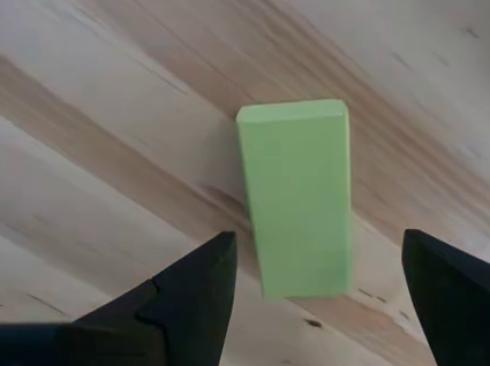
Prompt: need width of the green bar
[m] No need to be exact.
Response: About 0.03 metres.

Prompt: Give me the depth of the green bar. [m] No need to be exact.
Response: About 0.11 metres.

